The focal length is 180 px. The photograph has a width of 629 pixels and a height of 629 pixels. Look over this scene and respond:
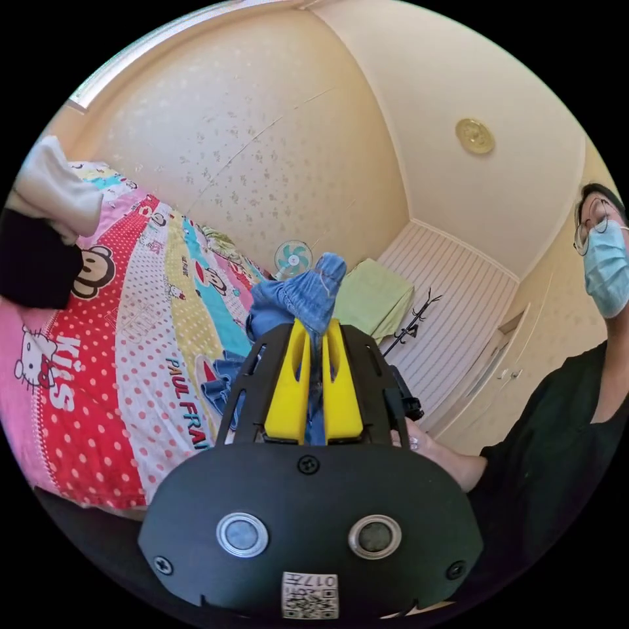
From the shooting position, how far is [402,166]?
1730mm

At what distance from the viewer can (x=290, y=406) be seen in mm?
69

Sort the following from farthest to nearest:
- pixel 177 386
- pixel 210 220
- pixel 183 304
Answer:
pixel 210 220 → pixel 183 304 → pixel 177 386

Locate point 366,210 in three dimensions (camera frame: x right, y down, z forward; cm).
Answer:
(60.7, -135.6, 198.3)

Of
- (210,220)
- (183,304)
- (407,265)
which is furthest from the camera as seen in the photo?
(407,265)

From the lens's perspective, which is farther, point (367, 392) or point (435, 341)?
point (435, 341)

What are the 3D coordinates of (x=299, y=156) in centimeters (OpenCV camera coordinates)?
(-15.2, -140.1, 119.2)

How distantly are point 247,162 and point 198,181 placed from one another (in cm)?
40.7

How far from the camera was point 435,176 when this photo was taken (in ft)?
5.097

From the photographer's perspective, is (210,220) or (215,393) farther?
(210,220)

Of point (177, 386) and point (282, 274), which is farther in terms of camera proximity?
point (282, 274)

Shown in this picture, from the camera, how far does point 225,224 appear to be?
1.284 meters

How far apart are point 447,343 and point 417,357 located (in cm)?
44.2

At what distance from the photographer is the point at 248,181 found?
1.161 m

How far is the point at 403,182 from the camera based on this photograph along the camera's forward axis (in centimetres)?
196.7

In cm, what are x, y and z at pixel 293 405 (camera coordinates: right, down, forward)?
(-1.0, 3.4, 7.0)

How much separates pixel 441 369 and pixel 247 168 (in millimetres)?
2929

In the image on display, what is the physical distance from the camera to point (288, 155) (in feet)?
3.781

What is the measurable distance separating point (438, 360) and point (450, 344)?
0.262m

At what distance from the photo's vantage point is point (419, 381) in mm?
2114

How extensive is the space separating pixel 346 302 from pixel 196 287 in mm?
2075

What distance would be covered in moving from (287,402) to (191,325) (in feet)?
1.256

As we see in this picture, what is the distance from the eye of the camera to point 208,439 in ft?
0.611
